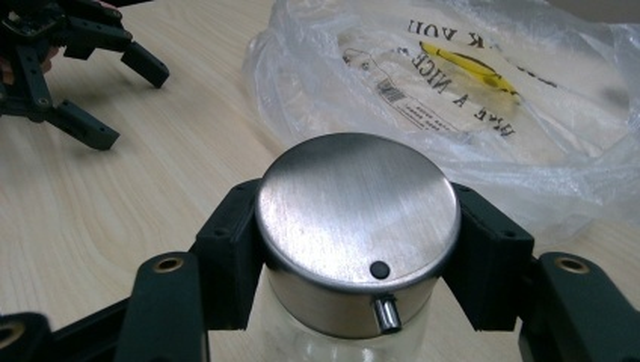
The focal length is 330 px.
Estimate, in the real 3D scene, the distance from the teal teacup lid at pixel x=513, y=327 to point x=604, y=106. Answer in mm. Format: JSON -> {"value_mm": null}
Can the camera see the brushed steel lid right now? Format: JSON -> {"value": true}
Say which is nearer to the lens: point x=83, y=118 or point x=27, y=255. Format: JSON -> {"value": "point x=27, y=255"}
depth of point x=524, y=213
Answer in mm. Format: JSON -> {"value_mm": 183}
